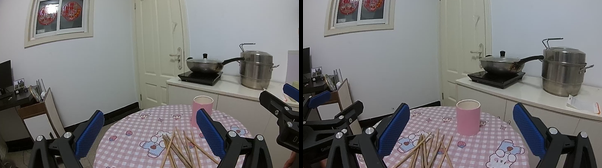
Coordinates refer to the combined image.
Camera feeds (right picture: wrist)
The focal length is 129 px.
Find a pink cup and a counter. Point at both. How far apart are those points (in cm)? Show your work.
Pink cup: pixel (468, 117), depth ≈ 37.8 cm
Counter: pixel (530, 90), depth ≈ 62.3 cm
Offset in the image plane ≈ 35.8 cm
Depth offset = 62.3 - 37.8 = 24.5 cm
Distance = √(offset in the image plane² + depth offset²) = √(35.8² + 24.5²) = 43.4 cm
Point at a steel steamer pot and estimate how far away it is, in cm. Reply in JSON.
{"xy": [563, 71], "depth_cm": 46.4}
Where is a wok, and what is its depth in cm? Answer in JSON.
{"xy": [501, 65], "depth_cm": 72.6}
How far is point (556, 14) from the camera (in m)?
0.68
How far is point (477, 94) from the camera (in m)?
0.72
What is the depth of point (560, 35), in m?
0.69
